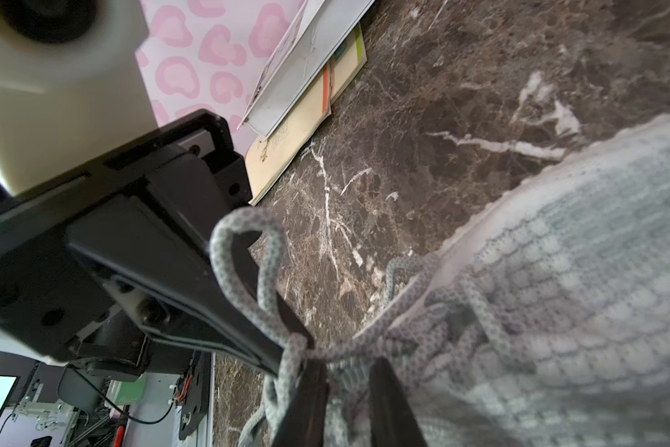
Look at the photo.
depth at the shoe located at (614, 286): 9.6 centimetres
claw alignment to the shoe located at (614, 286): 8.6 centimetres to the right and 2.4 centimetres up
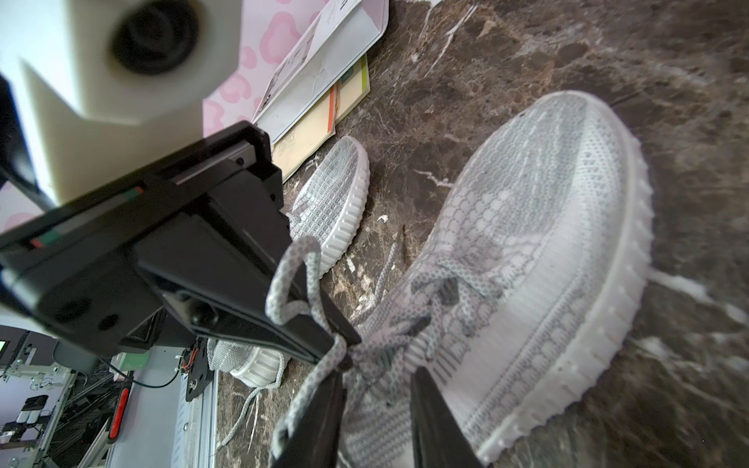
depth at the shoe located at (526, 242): 11.6 centimetres
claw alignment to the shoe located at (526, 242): 6.8 centimetres to the right and 3.3 centimetres up
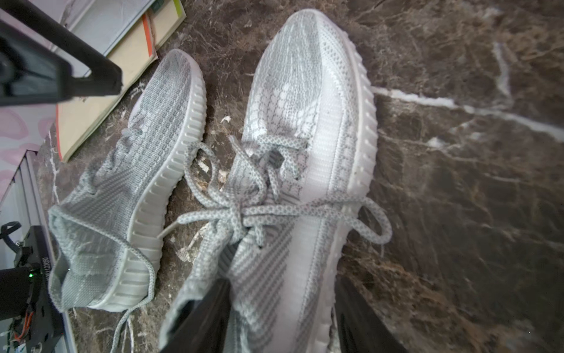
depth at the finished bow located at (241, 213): 9.3 centimetres
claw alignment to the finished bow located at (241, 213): 1.9 centimetres to the left and 3.2 centimetres up
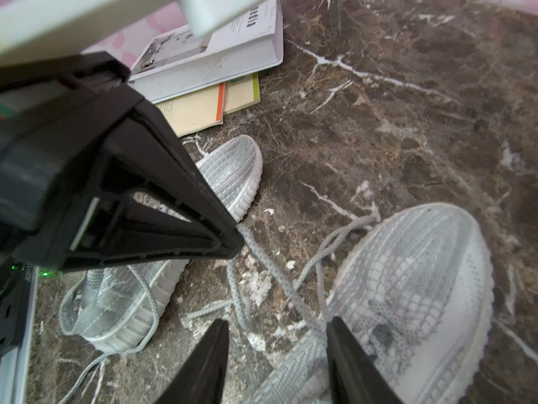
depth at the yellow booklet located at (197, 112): 35.8 centimetres
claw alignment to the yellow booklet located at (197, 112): 12.4 centimetres to the left and 4.7 centimetres up
